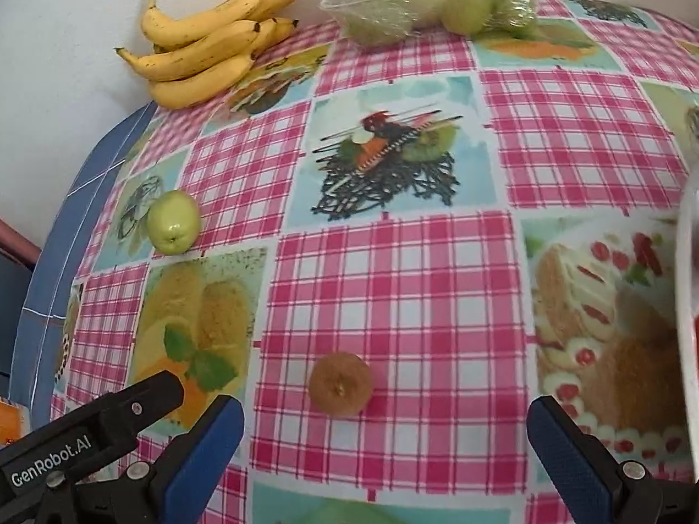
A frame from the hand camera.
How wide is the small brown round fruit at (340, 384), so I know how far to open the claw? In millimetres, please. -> 24
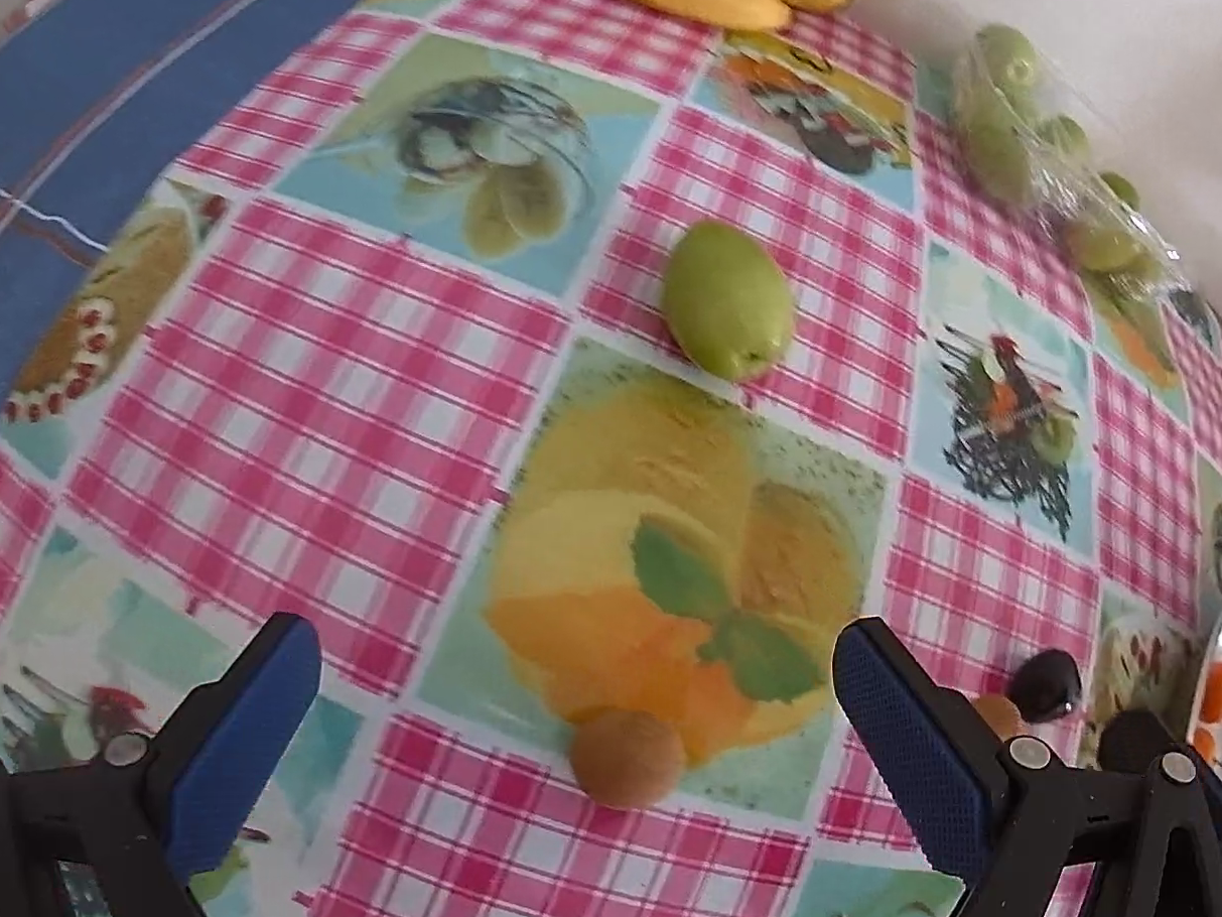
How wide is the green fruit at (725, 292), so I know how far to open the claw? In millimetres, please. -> 45
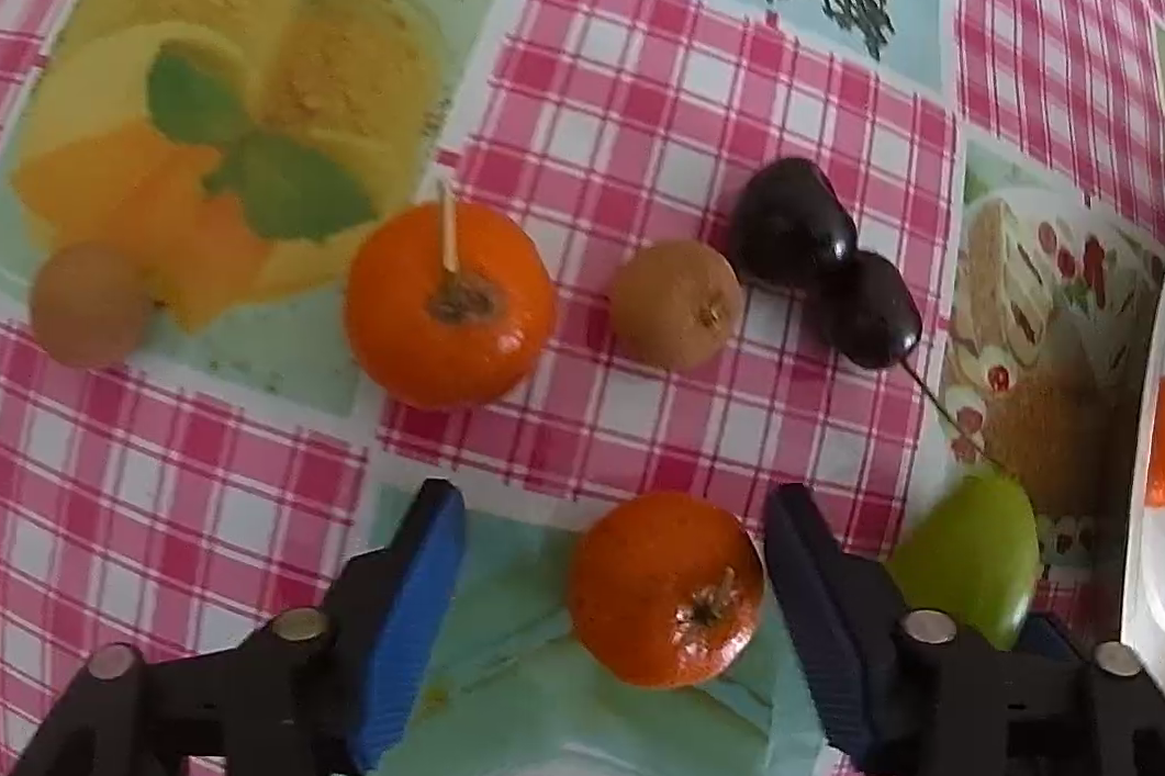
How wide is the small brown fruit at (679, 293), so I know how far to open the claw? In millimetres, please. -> 25
